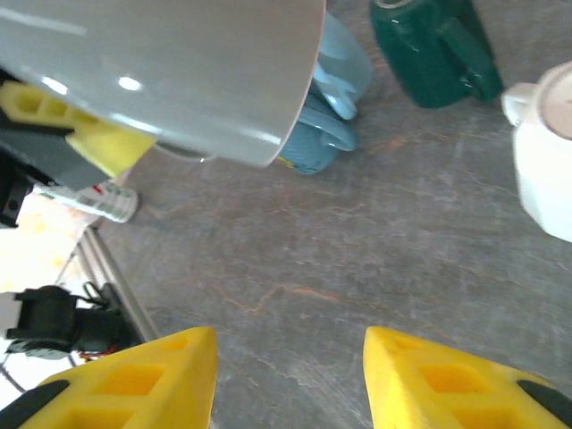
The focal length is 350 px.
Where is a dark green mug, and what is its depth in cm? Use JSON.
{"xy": [432, 40], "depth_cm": 26.8}
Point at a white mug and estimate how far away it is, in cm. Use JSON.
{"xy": [209, 76], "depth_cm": 11.6}
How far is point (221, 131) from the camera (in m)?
0.132
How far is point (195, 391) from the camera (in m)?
0.073
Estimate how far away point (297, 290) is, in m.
0.370
